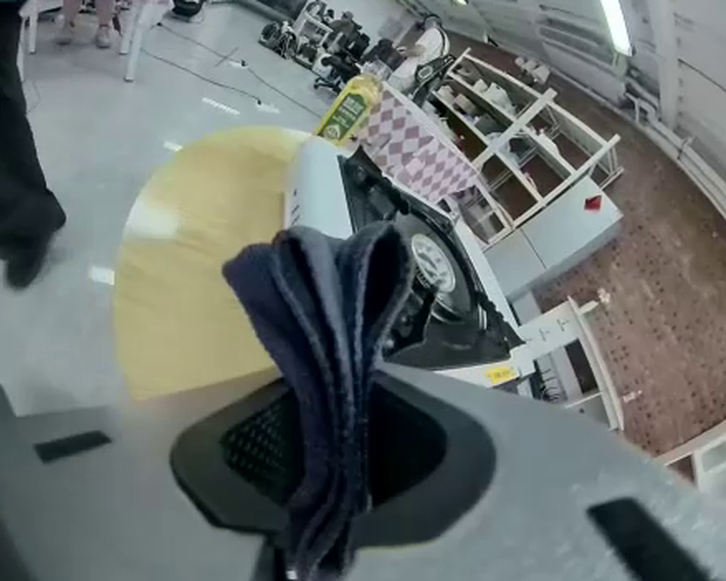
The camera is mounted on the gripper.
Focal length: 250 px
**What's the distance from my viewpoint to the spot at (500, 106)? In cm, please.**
252.5

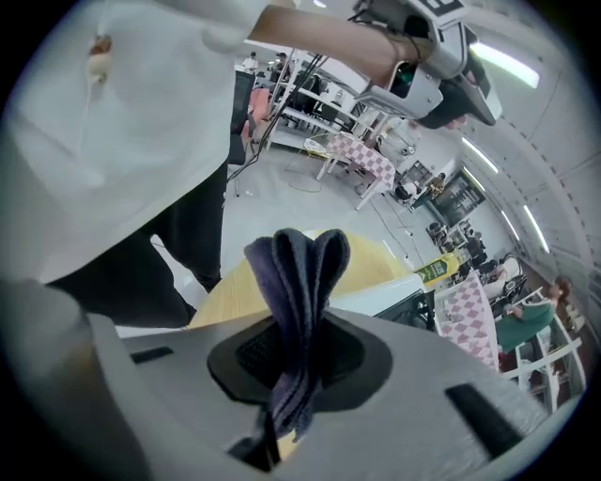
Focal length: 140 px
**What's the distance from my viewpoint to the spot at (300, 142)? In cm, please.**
225.5

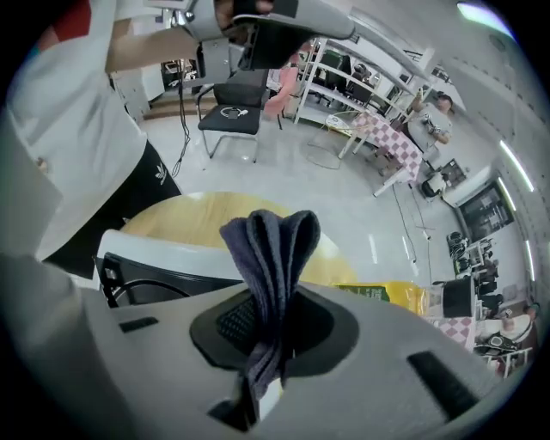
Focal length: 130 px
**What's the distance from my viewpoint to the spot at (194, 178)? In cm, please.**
112.7

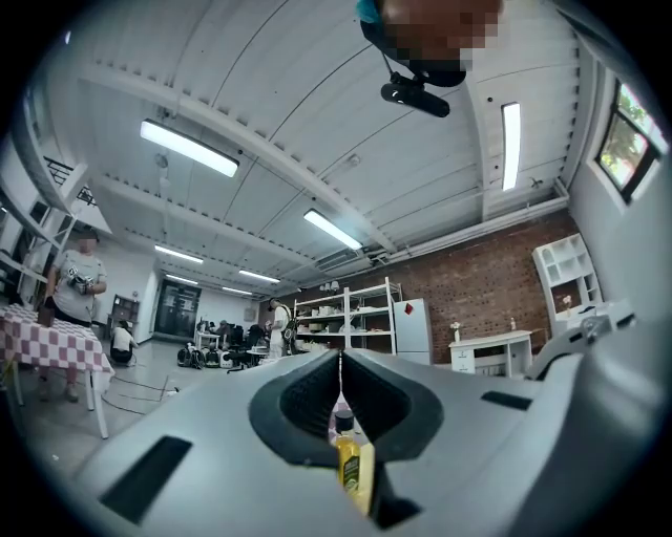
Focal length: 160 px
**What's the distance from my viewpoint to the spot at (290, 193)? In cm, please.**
212.2

